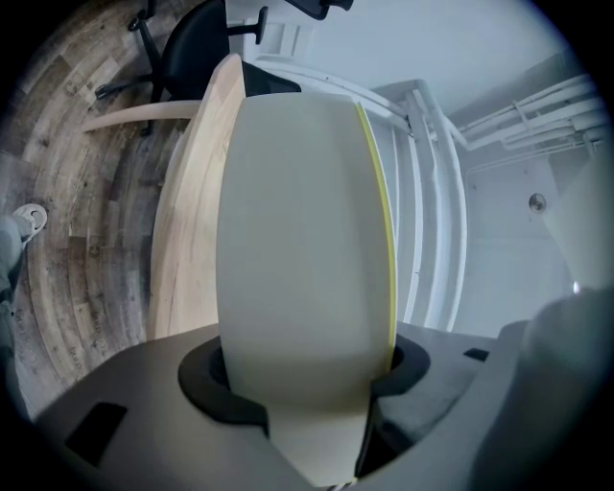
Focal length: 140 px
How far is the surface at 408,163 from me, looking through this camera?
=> Roughly 112.6 centimetres.
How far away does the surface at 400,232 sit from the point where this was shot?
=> 120.4 centimetres, roughly.
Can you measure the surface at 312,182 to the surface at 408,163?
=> Best guess: 163.1 centimetres.
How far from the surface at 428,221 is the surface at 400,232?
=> Straight line: 31.1 centimetres.
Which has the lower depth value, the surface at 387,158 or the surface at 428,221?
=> The surface at 428,221 is the nearer one.
